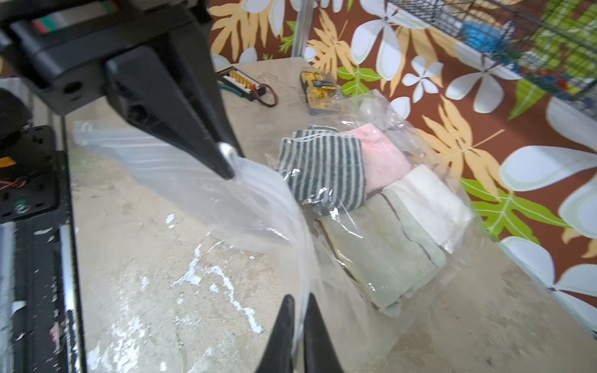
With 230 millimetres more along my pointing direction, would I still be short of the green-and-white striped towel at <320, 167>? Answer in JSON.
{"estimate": true}
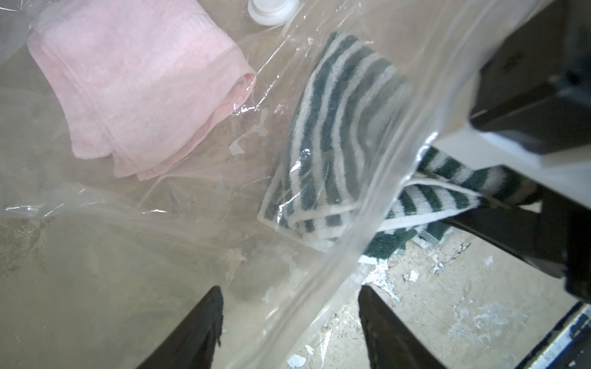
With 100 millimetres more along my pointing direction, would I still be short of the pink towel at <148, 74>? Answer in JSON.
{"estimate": true}
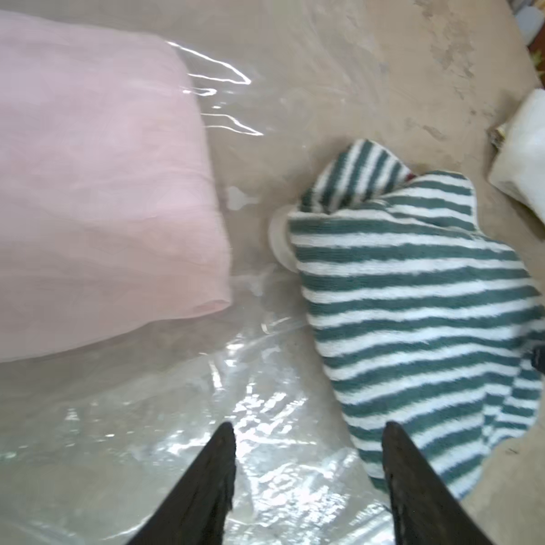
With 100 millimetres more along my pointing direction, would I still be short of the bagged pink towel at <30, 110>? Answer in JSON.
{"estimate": true}
